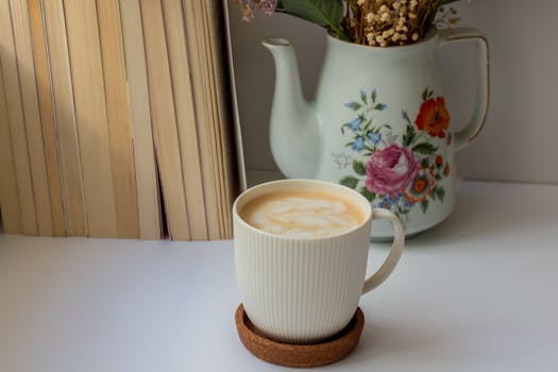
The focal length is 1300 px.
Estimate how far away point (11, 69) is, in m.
1.07
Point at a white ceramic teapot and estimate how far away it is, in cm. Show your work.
Location: (376, 123)
Endpoints: (274, 94), (459, 149)
Apparent span = √((459 - 274)² + (149 - 94)²) = 193 px
Physical span ≈ 15.9 cm
Distance from the camera = focal length × physical span / apparent span = 1300 × 15.9 / 193 = 107.1 cm
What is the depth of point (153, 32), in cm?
104.7
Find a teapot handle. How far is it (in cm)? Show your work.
Location: (480, 82)
Endpoints: (470, 28), (475, 137)
Apparent span = √((475 - 470)² + (137 - 28)²) = 109 px
Physical span ≈ 9.5 cm
Distance from the camera = focal length × physical span / apparent span = 1300 × 9.5 / 109 = 113.3 cm
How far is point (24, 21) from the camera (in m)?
1.06
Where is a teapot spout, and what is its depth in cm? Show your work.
Location: (291, 117)
Endpoints: (280, 38), (302, 178)
Apparent span = √((302 - 280)² + (178 - 38)²) = 142 px
Physical span ≈ 11.7 cm
Distance from the camera = focal length × physical span / apparent span = 1300 × 11.7 / 142 = 107.1 cm
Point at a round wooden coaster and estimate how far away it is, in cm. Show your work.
Location: (300, 351)
Endpoints: (240, 340), (355, 345)
Apparent span = √((355 - 240)² + (345 - 340)²) = 115 px
Physical span ≈ 8.4 cm
Distance from the camera = focal length × physical span / apparent span = 1300 × 8.4 / 115 = 95.0 cm
